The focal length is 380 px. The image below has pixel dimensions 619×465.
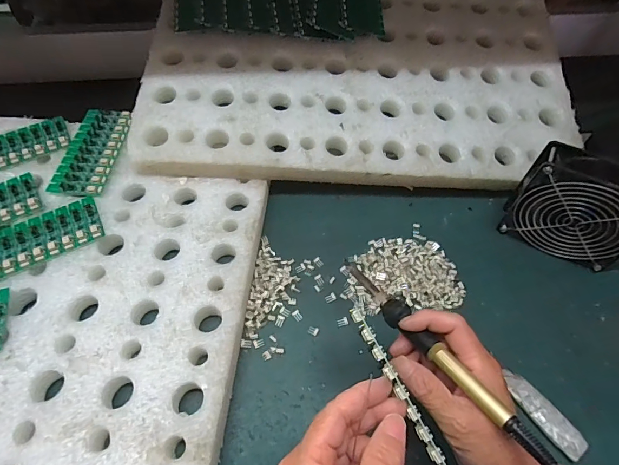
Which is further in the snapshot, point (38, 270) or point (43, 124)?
point (43, 124)

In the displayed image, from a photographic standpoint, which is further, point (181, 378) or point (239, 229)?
point (239, 229)

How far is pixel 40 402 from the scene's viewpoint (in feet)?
1.059

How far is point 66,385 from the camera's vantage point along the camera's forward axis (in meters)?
0.332

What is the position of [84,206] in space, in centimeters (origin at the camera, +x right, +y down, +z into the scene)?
(-25.3, -3.0, 42.4)

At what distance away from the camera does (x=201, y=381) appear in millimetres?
335

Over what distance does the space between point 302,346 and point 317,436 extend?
16.1cm

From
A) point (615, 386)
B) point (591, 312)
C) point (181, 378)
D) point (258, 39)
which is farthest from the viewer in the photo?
point (258, 39)

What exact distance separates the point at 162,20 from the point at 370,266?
16.70 inches

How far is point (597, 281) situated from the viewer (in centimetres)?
42.8

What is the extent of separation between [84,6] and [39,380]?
0.595m

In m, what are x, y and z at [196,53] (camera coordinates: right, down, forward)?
(-0.147, -0.232, 0.478)

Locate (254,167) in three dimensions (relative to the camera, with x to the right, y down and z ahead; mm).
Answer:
(-64, -75, 431)

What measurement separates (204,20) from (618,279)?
588mm

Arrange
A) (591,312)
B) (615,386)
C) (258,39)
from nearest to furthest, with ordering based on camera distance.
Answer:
(615,386), (591,312), (258,39)

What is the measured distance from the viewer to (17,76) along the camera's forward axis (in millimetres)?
652

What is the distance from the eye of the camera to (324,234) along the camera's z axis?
18.01 inches

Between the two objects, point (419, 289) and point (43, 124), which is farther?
point (43, 124)

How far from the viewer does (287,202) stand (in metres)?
0.478

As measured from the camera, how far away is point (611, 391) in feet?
1.209

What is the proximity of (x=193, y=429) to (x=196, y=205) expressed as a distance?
0.749ft

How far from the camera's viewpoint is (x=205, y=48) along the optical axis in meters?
0.480

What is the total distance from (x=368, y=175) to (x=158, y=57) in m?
0.307
